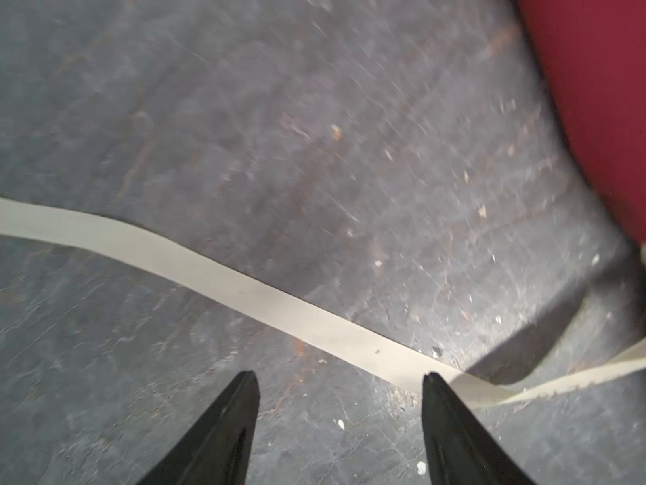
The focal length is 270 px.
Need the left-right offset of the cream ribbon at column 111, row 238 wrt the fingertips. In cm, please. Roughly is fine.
17 cm to the left
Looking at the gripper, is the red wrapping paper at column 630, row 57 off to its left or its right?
right
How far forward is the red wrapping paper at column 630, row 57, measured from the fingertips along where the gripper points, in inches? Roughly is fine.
4 in
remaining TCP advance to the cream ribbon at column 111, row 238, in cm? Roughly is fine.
12 cm
